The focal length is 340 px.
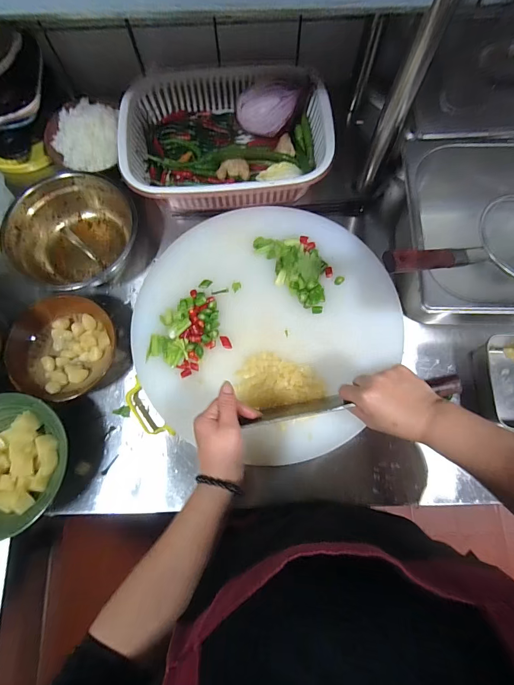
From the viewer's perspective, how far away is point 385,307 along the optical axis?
0.54 meters

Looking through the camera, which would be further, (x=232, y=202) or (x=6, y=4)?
(x=232, y=202)

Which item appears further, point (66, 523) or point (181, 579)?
point (66, 523)

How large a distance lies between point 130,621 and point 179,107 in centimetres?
73.8

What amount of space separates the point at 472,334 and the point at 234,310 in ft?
1.24

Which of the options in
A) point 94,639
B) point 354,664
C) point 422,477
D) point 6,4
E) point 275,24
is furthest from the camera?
point 275,24

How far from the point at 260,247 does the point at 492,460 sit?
0.42 meters

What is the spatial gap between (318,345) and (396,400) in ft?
0.55

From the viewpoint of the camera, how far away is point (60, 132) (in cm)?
58.7

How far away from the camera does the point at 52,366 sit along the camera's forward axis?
20.98 inches

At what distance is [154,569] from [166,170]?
23.57 inches

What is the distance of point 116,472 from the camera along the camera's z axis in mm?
511

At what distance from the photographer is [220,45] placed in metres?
0.59

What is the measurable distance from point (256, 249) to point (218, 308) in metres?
0.12

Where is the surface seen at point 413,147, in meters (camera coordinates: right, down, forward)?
(0.216, -0.270, 0.477)

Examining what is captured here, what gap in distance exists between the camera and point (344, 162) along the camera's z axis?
72.2 centimetres

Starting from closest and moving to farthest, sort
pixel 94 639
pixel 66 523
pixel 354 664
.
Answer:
pixel 354 664 → pixel 94 639 → pixel 66 523

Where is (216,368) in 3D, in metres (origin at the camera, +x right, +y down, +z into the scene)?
(-0.060, 0.039, 0.518)

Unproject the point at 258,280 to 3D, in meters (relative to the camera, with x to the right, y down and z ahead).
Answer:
(0.003, -0.100, 0.557)

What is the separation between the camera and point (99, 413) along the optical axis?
1.754 feet

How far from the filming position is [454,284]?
0.57 m

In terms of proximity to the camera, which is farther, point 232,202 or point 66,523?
point 66,523

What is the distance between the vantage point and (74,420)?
528 millimetres
